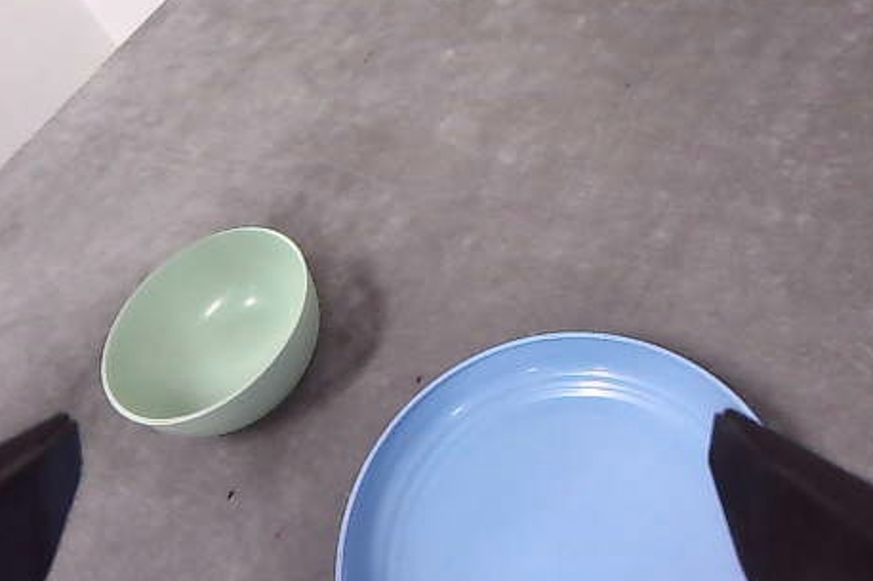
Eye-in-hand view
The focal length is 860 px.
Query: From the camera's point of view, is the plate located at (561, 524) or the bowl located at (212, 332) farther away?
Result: bowl
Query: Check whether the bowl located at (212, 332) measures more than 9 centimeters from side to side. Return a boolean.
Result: true
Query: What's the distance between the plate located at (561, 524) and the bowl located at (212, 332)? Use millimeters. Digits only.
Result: 274
